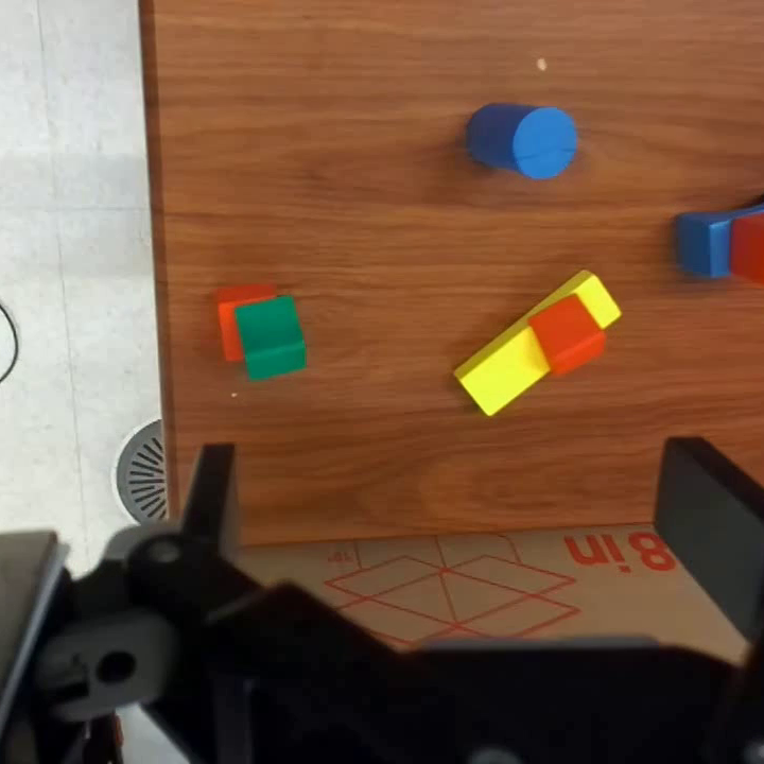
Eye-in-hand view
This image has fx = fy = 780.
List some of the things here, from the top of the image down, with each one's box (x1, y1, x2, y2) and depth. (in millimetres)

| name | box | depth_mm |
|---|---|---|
| blue block | [467, 104, 577, 179] | 334 |
| yellow block | [454, 271, 621, 416] | 422 |
| red block | [215, 284, 277, 362] | 384 |
| red block | [528, 295, 605, 375] | 406 |
| green block | [236, 296, 306, 380] | 372 |
| round metal drain cover | [114, 420, 168, 523] | 1231 |

